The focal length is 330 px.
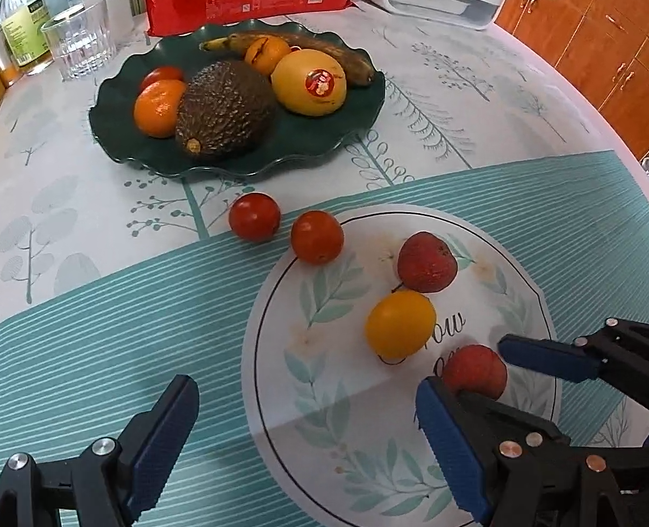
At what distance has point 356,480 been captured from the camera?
13.5 cm

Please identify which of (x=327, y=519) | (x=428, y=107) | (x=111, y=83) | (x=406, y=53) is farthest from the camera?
(x=406, y=53)

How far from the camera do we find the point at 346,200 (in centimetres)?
21.0

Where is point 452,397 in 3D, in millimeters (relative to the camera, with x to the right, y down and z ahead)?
(42, 42, 95)

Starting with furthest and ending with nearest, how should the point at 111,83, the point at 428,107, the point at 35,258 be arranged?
1. the point at 428,107
2. the point at 111,83
3. the point at 35,258

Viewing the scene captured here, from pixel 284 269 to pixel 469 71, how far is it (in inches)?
14.50

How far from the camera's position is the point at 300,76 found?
0.20m

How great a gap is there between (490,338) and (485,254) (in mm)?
60

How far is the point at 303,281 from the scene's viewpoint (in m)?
0.18

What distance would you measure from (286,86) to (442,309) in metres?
0.18

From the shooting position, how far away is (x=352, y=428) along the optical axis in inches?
5.81

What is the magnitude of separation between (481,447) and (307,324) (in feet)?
0.37

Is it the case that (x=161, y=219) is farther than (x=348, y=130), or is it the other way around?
(x=348, y=130)

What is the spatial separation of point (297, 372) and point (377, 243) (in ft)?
0.30

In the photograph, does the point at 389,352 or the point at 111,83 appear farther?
the point at 111,83

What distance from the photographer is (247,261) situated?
0.595ft

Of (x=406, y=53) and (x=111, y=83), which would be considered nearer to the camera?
(x=111, y=83)

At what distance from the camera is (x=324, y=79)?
0.667 feet

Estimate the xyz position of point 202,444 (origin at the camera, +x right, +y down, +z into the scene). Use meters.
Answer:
(-0.058, 0.086, 0.134)

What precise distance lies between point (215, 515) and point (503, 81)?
53.0 cm

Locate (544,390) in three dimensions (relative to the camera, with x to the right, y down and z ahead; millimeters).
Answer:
(145, 78, 169)

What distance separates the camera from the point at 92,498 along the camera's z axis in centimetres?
4.5

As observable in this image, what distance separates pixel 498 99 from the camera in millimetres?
322
